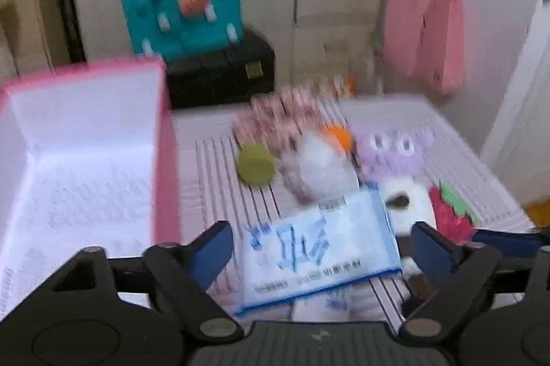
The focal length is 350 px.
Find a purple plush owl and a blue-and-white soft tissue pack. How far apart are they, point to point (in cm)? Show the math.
Purple plush owl: at (385, 153), depth ≈ 36.3 cm
Blue-and-white soft tissue pack: at (334, 244), depth ≈ 25.0 cm
Offset across the image ≈ 8.8 cm
Depth offset = 36.3 − 25.0 = 11.3 cm
Total distance = √(offset across the image² + depth offset²) = √(8.8² + 11.3²) = 14.3 cm
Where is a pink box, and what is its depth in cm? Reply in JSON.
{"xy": [66, 162], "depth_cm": 33.6}
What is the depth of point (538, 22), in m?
0.664
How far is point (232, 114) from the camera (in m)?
0.449
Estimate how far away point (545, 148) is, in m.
0.999
